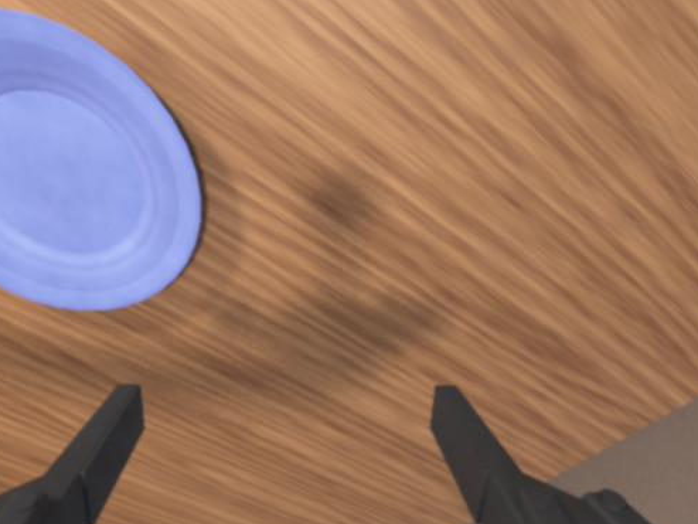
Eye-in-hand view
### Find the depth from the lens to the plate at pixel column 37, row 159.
Looking through the camera, the plate at pixel column 37, row 159 is about 26.1cm away.

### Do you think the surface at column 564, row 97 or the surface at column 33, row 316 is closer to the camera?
From the camera's viewpoint, the closer of the surface at column 564, row 97 and the surface at column 33, row 316 is the surface at column 564, row 97.

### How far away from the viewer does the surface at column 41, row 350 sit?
The surface at column 41, row 350 sits 34.9cm from the camera.

